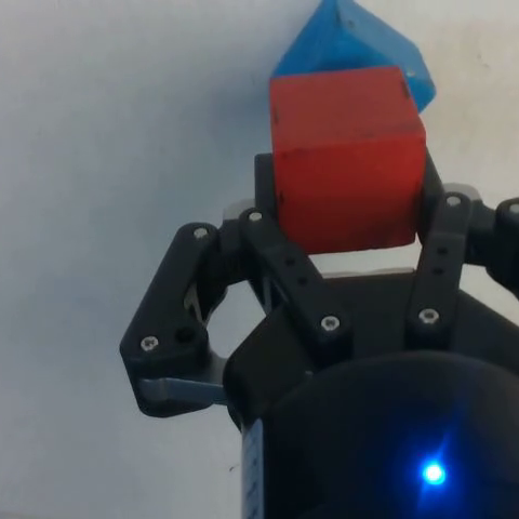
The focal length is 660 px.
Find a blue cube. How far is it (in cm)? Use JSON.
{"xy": [359, 49], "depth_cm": 26.3}
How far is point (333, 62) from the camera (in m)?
0.266
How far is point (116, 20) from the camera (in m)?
0.304
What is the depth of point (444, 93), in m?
0.328
